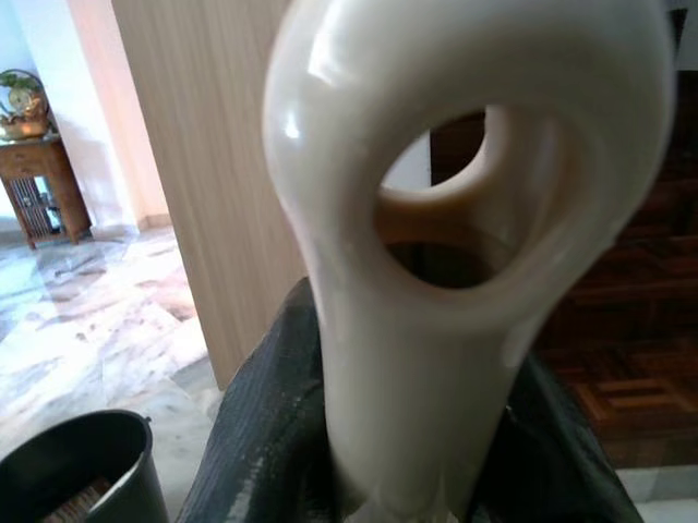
Please tell me the depth of the point at (189,156) as seen from the camera.
Answer:
about 98.5cm
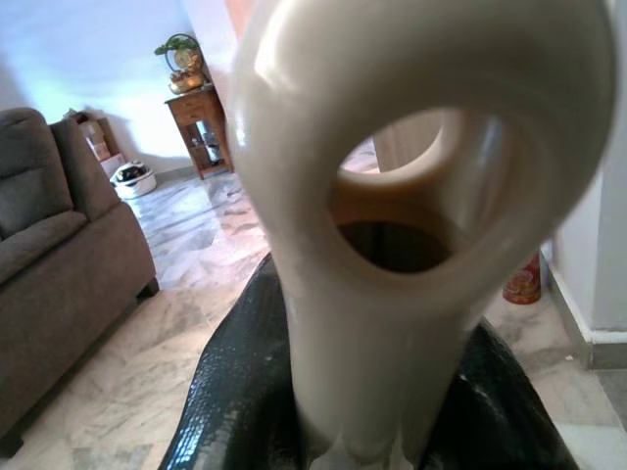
Please tell me the depth of the point at (125,453) as seen from the camera.
Answer:
about 97.0cm
